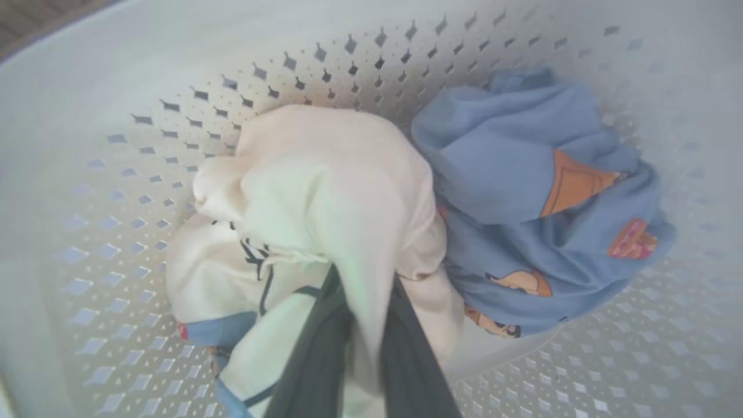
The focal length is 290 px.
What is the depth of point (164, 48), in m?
0.09
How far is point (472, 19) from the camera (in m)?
0.11
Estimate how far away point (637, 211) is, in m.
0.11
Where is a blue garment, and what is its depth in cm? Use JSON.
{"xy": [522, 232], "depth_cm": 13.2}
